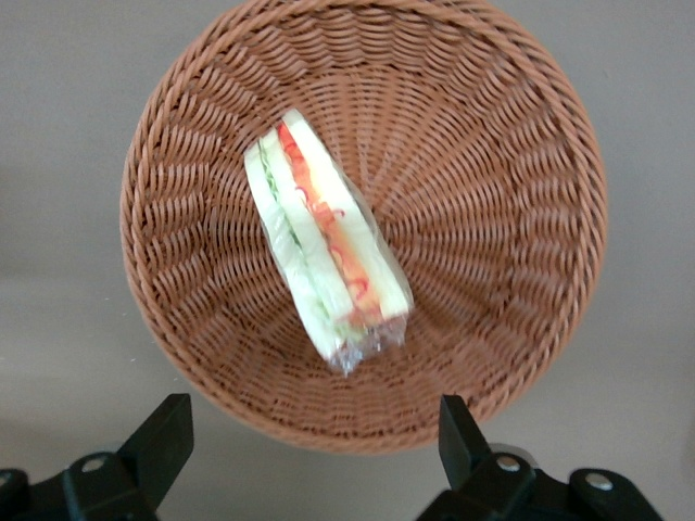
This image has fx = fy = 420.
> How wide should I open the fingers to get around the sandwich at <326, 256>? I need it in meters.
0.055 m
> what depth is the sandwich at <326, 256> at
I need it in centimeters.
20.2 cm
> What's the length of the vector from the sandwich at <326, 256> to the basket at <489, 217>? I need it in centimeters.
14.2 cm
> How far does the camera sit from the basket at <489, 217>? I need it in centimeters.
29.0 cm
